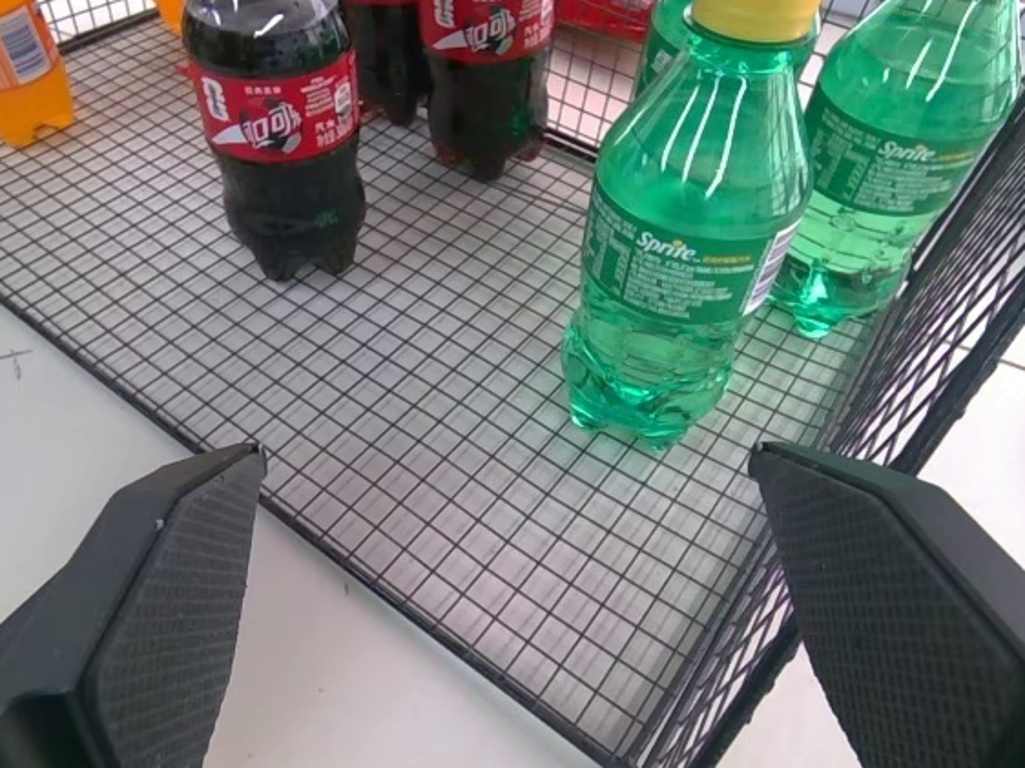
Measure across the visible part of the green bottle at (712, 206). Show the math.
True size ≈ 6.2 cm
Endpoints: (593, 185), (800, 222)
Apparent size = √((800 − 593)² + (222 − 185)²) = 210 px
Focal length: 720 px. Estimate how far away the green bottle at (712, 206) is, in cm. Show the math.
Distance from the camera = focal length × true size / apparent size = 720 × 6.2 / 210 = 21.3 cm
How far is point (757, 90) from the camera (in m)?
0.186
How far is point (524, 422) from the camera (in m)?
0.285
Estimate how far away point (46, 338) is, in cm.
29.9
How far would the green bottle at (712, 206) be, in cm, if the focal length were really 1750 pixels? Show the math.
Distance from the camera = focal length × true size / apparent size = 1750 × 6.2 / 210 = 51.7 cm
